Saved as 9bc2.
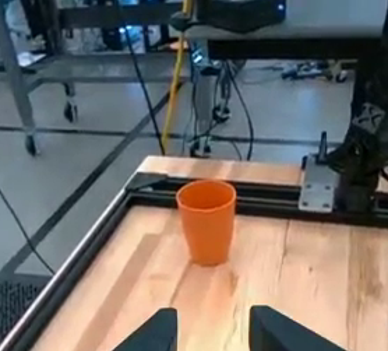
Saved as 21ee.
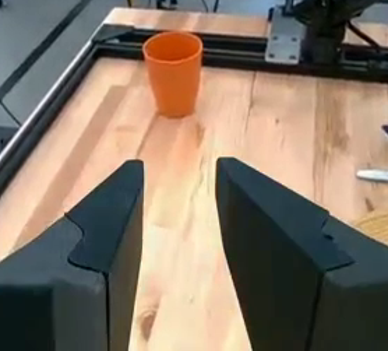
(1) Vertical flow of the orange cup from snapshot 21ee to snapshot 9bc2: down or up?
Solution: Down.
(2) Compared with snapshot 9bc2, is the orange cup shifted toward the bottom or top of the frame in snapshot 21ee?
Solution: Top.
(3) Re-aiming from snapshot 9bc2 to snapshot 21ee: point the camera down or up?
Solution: Down.
